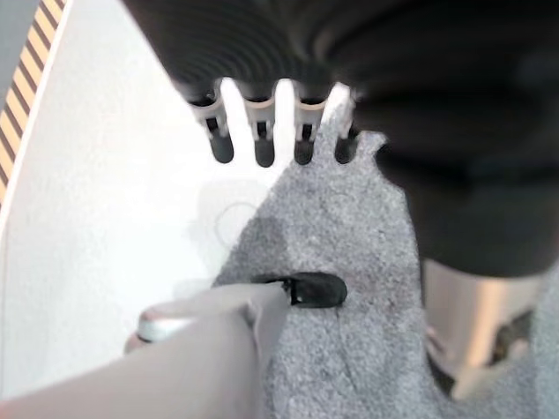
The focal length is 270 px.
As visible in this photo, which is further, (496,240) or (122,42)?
(122,42)

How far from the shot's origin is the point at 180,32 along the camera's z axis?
60mm

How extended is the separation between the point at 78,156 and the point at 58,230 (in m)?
0.185

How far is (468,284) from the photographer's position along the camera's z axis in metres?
0.070

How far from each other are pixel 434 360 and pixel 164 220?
626mm

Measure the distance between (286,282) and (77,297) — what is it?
48.4 centimetres

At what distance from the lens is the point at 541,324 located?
1.701 feet

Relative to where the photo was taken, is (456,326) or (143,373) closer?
(456,326)

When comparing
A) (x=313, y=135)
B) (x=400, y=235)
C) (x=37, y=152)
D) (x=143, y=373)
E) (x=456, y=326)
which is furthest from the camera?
(x=37, y=152)

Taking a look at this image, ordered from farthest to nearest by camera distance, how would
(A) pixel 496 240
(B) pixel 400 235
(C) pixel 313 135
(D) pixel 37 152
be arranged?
1. (D) pixel 37 152
2. (B) pixel 400 235
3. (C) pixel 313 135
4. (A) pixel 496 240

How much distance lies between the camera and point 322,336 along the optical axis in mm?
541

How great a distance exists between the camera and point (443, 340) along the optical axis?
90mm

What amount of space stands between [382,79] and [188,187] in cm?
64.0

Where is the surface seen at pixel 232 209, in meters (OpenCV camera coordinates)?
(-0.106, 0.001, 0.623)

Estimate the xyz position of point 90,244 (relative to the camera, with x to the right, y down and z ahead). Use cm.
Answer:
(-43.5, 8.3, 64.7)

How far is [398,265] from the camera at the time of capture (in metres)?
0.557

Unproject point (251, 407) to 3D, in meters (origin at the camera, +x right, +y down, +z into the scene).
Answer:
(-0.016, 0.112, 0.151)

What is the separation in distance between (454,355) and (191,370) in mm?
111

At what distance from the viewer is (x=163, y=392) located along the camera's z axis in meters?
0.105

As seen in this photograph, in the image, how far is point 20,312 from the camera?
636 millimetres

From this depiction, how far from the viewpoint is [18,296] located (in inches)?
25.37

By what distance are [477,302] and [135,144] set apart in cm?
75.6
